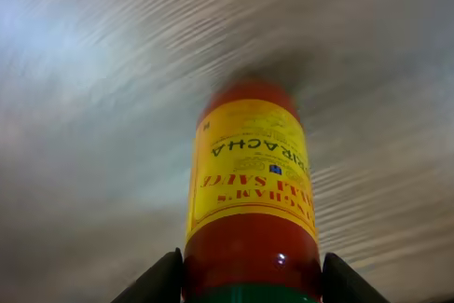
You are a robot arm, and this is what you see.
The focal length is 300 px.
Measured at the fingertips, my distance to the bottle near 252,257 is 1 cm.
